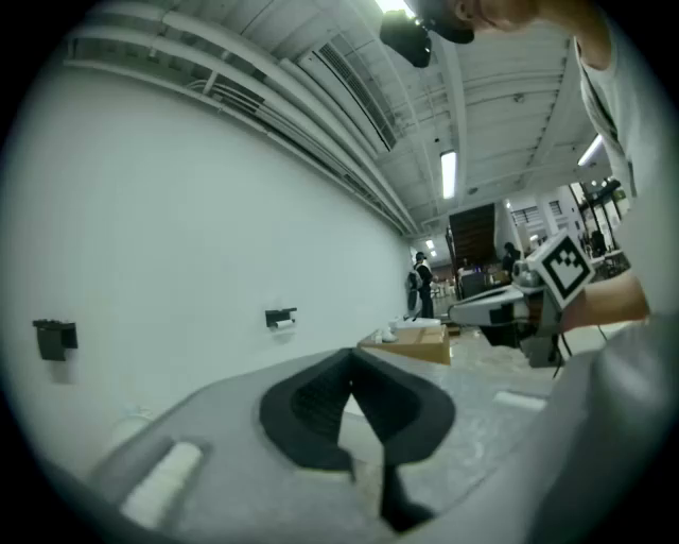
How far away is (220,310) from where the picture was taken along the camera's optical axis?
2.259ft

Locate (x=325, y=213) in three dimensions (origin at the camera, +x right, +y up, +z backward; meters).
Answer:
(-0.169, 0.587, -1.542)

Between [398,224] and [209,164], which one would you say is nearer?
[209,164]

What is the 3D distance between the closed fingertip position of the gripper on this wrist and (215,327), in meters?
0.87

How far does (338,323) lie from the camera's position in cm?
143.0

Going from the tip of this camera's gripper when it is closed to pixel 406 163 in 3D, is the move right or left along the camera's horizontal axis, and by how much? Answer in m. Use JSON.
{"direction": "right", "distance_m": 0.890}

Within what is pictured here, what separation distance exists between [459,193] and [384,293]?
2308 mm

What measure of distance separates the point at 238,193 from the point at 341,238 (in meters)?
1.07

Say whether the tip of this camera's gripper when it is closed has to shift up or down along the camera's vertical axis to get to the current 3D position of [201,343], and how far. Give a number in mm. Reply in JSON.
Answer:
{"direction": "down", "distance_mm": 291}

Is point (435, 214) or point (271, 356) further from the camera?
point (435, 214)

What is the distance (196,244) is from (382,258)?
2.38 m

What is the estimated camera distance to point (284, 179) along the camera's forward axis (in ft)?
3.87

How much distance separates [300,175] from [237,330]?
135.9cm

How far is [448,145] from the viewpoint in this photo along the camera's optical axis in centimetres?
151.2

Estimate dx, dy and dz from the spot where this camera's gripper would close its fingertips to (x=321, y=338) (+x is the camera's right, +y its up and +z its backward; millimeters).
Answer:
(-170, -485, -1115)

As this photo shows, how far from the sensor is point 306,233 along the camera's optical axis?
129.1cm

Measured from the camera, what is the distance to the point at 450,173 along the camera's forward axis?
65.22 inches

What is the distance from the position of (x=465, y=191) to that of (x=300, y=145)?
2.88m

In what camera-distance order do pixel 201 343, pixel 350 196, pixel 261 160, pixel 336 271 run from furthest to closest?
pixel 350 196 → pixel 336 271 → pixel 261 160 → pixel 201 343

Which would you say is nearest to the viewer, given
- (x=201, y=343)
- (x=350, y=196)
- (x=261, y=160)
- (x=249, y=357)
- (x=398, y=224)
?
(x=201, y=343)

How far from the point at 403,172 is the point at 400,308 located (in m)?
2.34

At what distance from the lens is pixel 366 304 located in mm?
1897

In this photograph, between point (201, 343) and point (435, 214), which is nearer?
point (201, 343)

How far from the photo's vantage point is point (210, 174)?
703 millimetres

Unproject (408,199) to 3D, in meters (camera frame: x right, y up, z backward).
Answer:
(1.254, 1.359, -2.725)

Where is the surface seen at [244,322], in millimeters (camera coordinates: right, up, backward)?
(-538, -281, -782)

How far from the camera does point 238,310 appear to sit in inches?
30.19
